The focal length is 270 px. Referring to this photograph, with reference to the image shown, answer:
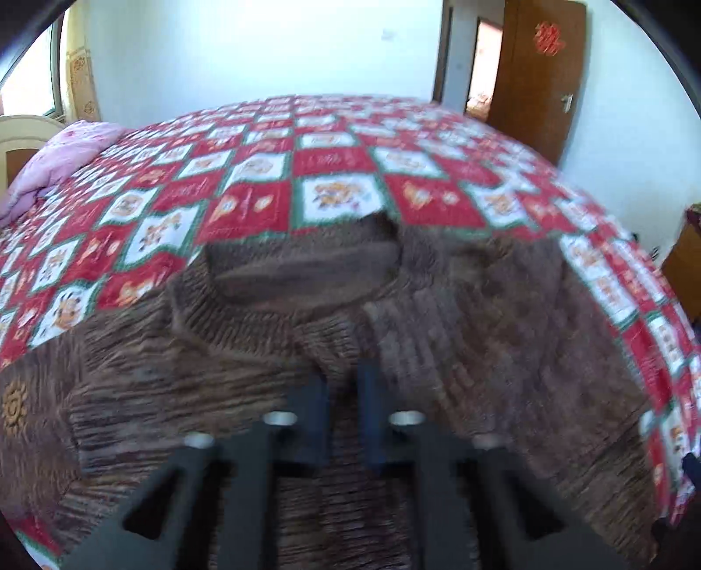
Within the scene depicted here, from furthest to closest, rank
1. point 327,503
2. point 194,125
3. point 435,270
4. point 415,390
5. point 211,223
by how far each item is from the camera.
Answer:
point 194,125 → point 211,223 → point 435,270 → point 415,390 → point 327,503

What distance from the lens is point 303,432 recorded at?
0.229ft

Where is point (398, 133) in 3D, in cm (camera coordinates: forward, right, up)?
(44.0, 10.8, 32.1)

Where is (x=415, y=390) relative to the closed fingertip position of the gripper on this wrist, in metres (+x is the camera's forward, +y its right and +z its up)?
(-0.019, 0.033, -0.006)

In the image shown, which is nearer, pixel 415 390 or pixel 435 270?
pixel 415 390

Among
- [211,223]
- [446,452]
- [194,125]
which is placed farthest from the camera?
[194,125]

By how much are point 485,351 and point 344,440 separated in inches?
3.30

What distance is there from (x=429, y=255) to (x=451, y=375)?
85 millimetres

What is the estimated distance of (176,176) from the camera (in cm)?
31.1

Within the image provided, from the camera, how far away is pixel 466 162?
35.6 cm

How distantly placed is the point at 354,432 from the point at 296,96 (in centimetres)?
115.4

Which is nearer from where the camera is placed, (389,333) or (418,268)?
(389,333)

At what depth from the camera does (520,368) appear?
0.383 ft

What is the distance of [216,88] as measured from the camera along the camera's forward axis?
4.174 feet

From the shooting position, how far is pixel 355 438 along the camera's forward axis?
0.099 m

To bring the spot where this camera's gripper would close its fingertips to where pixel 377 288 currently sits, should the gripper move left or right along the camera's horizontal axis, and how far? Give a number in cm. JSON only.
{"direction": "right", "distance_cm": 2.1}

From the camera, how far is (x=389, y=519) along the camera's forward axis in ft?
0.265

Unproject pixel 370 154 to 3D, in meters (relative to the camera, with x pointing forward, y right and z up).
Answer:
(0.319, 0.038, 0.192)

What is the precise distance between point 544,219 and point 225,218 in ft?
1.223

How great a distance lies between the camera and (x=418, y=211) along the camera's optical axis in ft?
0.765

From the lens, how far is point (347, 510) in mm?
79

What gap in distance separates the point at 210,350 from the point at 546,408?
181 mm

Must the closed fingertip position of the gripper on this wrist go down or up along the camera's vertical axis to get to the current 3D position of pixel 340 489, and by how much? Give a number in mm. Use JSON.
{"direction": "down", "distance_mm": 39}

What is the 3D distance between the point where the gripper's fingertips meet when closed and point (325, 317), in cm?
2.9

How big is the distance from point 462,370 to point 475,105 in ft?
15.042

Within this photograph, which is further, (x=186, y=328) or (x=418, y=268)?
(x=418, y=268)

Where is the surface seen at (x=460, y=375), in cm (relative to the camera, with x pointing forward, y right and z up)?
(11.6, 5.7, -3.7)
